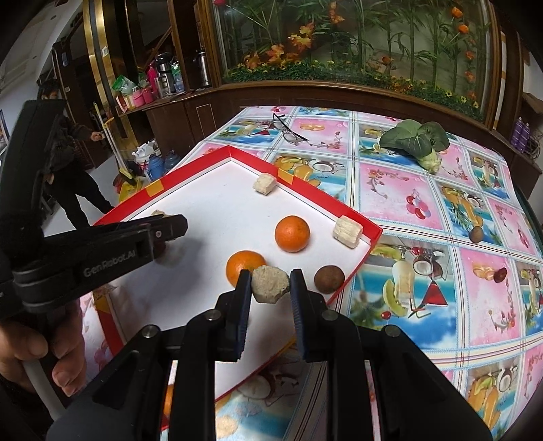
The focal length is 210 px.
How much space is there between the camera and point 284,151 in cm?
33.7

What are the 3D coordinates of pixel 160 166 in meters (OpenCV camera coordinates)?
(-0.785, -0.417, 1.320)

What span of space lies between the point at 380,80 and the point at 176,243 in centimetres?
118.8

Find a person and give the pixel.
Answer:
(68,159)

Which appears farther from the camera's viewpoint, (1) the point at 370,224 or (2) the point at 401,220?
(2) the point at 401,220

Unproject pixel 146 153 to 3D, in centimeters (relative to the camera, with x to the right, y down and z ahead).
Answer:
(-97.8, -56.1, 140.1)

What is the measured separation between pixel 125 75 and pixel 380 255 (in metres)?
2.059

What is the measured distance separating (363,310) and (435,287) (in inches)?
3.29

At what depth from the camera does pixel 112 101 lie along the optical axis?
1.216m

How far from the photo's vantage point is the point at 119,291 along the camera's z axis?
0.169 metres

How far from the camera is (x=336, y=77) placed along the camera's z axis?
87.8 cm

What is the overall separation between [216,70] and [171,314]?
1331 mm

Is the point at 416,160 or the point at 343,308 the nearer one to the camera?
the point at 343,308

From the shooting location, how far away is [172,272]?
18.3 centimetres

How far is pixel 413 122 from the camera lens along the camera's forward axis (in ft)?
0.913

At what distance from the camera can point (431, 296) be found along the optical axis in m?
0.144

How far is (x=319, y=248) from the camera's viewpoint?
0.635 feet

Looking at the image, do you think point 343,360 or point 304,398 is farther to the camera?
point 304,398
